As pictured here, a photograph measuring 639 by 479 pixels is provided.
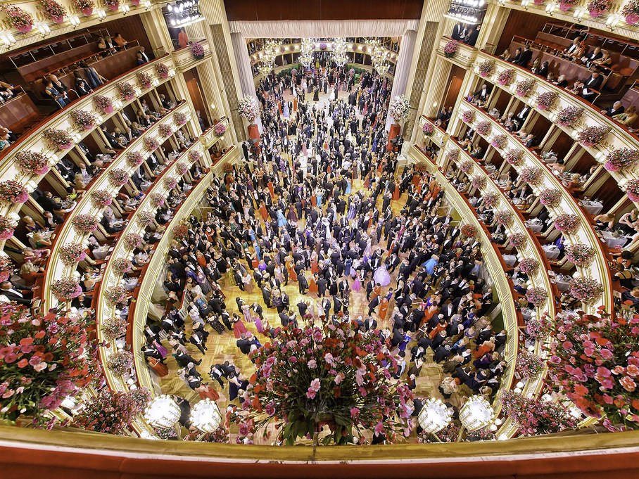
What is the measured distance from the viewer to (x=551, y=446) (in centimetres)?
157

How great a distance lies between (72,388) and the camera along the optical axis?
3.81m

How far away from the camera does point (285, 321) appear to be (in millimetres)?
9068

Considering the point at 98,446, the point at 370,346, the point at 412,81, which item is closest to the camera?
the point at 98,446

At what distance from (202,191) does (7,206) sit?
823 cm

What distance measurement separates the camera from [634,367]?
3.15 m

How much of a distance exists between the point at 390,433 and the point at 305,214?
11.3 m

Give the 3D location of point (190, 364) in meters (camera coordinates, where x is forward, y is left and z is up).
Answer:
(8.20, 3.45, -3.35)

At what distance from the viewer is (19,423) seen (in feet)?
10.7

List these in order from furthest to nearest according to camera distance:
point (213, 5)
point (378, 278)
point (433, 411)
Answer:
point (213, 5)
point (378, 278)
point (433, 411)

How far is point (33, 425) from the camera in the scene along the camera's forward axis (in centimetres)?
307

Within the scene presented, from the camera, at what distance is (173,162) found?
1248 centimetres

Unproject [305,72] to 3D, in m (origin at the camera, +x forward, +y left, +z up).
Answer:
(31.10, 1.38, 17.05)

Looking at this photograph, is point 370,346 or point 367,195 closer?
point 370,346

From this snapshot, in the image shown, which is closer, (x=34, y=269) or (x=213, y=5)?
(x=34, y=269)

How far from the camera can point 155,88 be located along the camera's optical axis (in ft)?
41.9

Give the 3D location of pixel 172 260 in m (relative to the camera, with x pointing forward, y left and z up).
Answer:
(11.06, 5.29, -0.76)

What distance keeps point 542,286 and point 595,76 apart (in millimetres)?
5879

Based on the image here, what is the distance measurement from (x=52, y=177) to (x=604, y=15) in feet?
47.8

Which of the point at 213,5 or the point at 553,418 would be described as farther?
the point at 213,5

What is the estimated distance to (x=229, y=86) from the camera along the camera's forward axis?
16.4m

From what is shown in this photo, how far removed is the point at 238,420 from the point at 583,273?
28.0ft

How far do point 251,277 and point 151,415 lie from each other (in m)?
6.00
